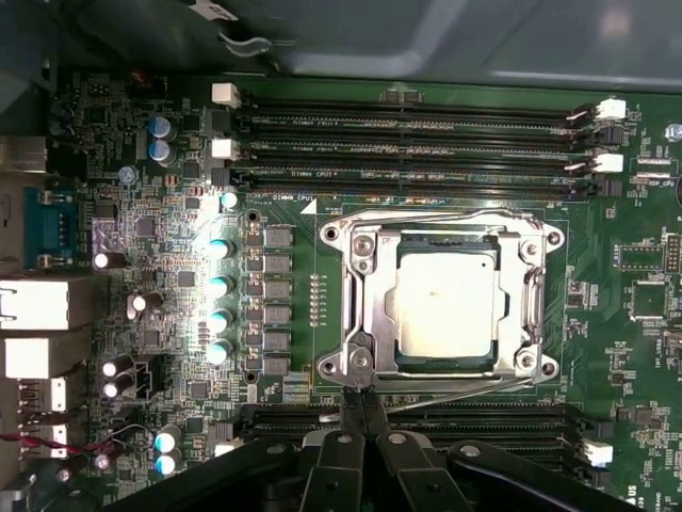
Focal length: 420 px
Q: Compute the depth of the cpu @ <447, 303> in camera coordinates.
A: ~17.2 cm
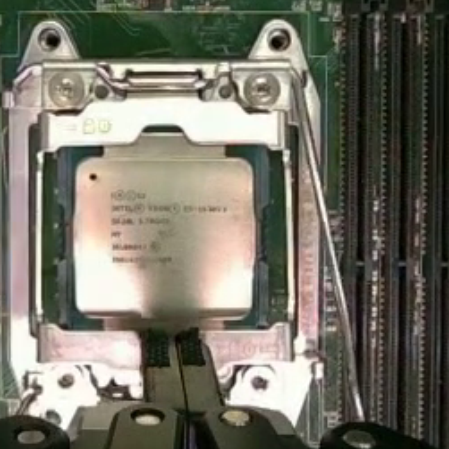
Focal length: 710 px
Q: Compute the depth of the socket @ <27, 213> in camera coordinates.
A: ~17.6 cm
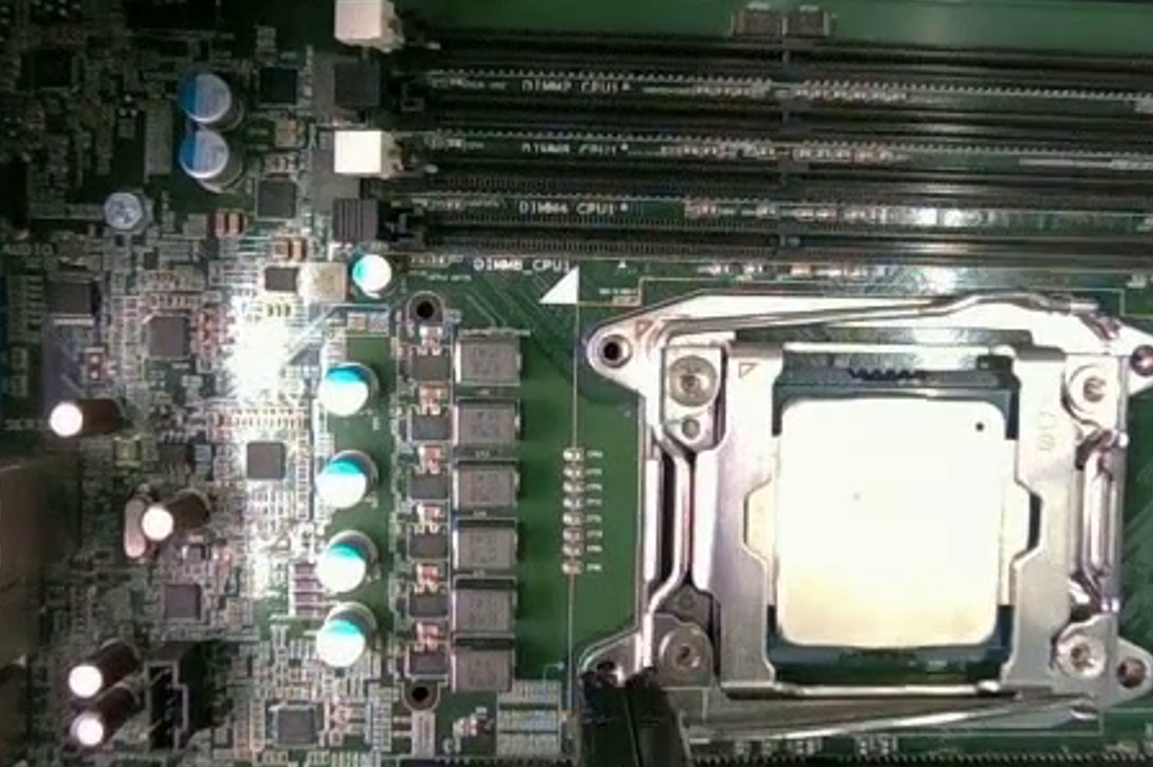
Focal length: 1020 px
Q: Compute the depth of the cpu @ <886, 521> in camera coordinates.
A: ~17.3 cm
